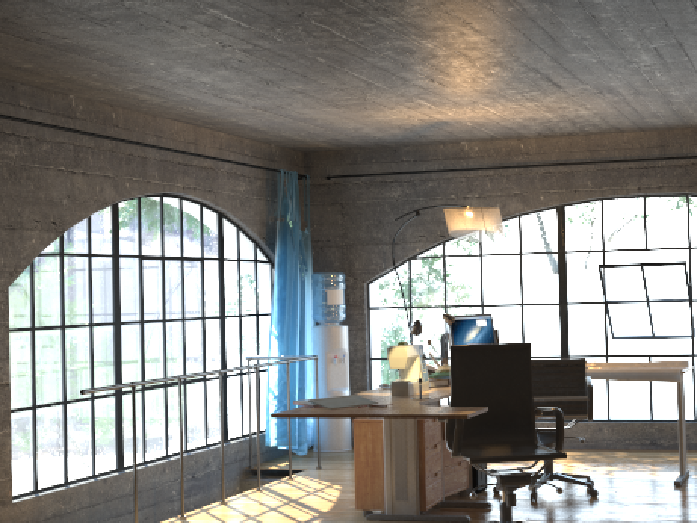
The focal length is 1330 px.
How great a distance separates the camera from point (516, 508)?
784cm

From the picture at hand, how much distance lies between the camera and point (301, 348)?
10.6 m

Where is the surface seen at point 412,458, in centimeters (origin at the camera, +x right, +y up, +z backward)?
(36, -111, -753)

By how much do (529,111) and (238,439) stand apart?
10.9ft

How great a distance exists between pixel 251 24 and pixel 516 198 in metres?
5.14

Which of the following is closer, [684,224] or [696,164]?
[696,164]

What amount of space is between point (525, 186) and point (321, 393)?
7.81 ft

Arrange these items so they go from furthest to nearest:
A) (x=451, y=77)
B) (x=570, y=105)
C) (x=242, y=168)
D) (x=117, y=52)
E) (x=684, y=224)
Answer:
(x=684, y=224)
(x=242, y=168)
(x=570, y=105)
(x=451, y=77)
(x=117, y=52)

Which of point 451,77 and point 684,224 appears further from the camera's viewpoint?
point 684,224

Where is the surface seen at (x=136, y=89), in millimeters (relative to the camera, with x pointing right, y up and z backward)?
(-1231, 1002, -7841)

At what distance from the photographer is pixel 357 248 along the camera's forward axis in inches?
444

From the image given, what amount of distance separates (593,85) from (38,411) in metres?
27.5

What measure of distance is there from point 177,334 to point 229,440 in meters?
25.3

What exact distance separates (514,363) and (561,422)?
46 centimetres

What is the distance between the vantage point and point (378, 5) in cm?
566

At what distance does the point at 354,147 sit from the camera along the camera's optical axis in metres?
11.2

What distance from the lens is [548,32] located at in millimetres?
6331

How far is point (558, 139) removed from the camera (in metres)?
10.7

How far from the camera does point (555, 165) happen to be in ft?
34.6

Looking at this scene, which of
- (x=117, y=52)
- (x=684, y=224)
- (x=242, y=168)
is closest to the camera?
(x=117, y=52)

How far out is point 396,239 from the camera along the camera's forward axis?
11.2m

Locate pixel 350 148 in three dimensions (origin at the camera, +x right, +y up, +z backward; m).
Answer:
(0.02, 0.95, -11.28)
